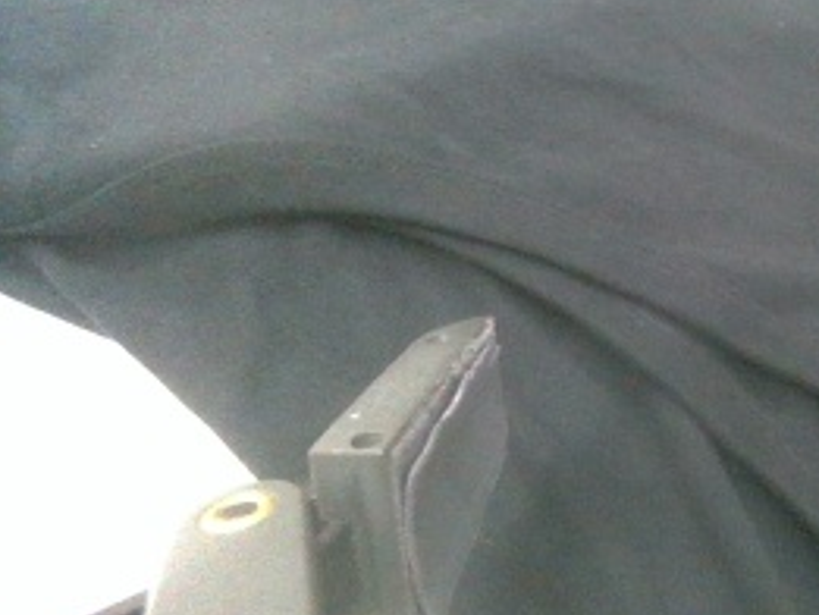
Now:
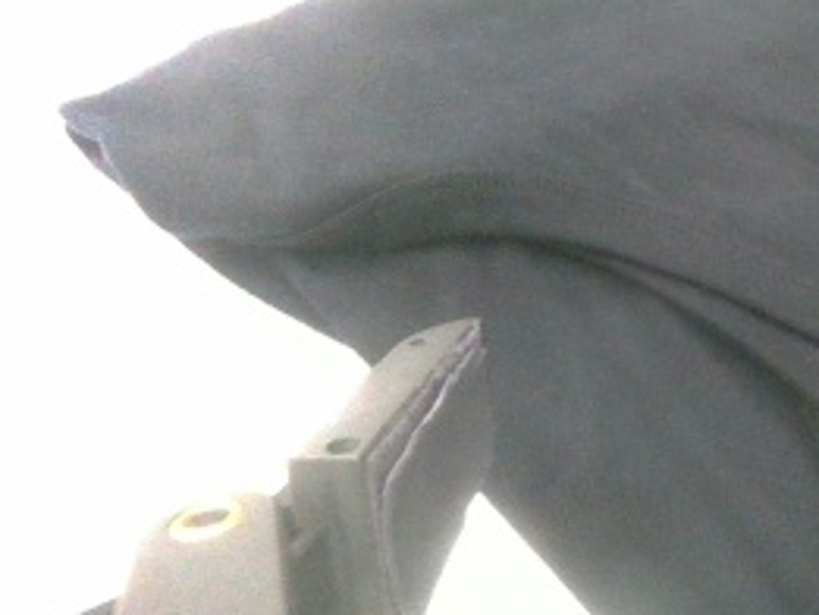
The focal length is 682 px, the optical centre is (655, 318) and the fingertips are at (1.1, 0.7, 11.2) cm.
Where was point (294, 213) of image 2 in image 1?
[40, 194]
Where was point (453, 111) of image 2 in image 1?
[247, 78]
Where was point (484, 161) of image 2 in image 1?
[276, 130]
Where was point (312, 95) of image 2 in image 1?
[74, 65]
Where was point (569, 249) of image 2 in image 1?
[384, 225]
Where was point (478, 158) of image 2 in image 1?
[269, 127]
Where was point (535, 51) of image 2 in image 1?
[347, 15]
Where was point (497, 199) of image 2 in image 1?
[294, 172]
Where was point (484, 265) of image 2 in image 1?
[285, 246]
